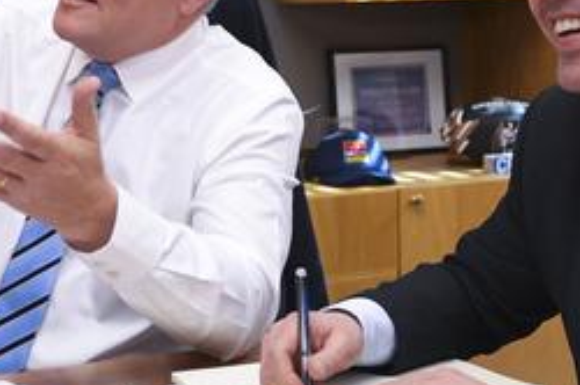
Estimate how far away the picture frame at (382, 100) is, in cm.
335.0
